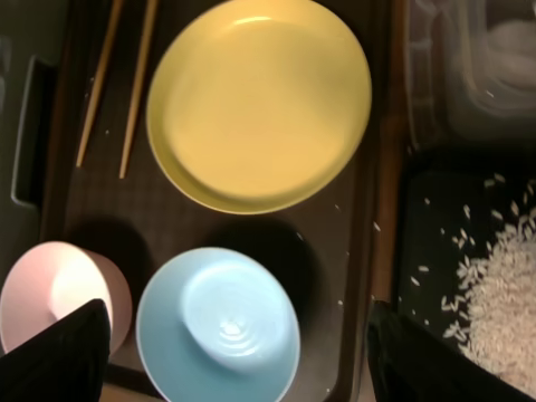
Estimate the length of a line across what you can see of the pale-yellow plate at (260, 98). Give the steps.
True size ≈ 18.8 cm
Edges: (147, 107), (370, 107)
Apparent size = 370 − 147 = 223 px
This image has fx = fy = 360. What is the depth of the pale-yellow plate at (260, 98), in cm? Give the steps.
Distance from the camera = focal length × true size ÷ apparent size = 360 × 18.8 ÷ 223 = 30.3 cm
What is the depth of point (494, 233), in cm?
24.9
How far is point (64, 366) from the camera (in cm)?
7.1
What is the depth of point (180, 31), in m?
0.34
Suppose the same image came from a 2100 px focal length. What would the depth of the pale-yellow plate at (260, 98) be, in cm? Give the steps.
Distance from the camera = focal length × true size ÷ apparent size = 2100 × 18.8 ÷ 223 = 177.0 cm
